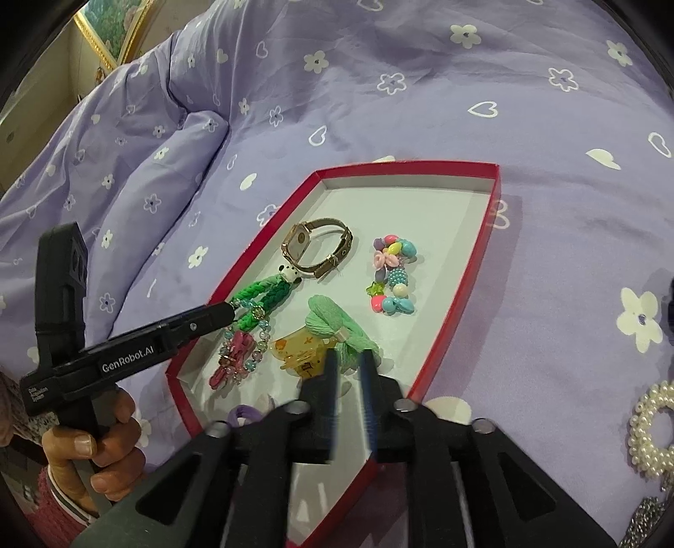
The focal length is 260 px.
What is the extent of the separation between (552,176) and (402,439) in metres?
0.22

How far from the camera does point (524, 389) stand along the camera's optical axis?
100 mm

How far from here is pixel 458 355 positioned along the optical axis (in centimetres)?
12.8

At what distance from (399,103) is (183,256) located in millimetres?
412

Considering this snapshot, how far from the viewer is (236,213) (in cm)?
35.8

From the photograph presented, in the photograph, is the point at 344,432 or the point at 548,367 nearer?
the point at 548,367

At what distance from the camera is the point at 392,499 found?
0.10 meters

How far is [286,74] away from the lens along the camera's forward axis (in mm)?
336

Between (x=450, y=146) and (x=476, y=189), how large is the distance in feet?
0.22

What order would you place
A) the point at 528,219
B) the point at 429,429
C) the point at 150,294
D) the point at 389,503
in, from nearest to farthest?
1. the point at 429,429
2. the point at 389,503
3. the point at 528,219
4. the point at 150,294

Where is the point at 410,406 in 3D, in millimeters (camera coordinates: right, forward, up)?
(23, 78, -39)

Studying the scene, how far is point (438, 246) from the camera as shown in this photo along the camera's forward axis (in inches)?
6.96

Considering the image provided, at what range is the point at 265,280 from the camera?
229mm

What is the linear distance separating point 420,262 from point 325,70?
36.8 cm

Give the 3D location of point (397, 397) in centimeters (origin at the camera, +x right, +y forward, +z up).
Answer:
(2.0, 8.6, -3.8)

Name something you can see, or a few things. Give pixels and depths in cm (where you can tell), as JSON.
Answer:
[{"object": "red box", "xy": [445, 332], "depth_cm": 11.9}, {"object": "bead bracelet", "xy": [394, 273]}]

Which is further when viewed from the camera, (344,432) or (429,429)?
(344,432)

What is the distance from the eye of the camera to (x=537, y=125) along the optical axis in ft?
0.54
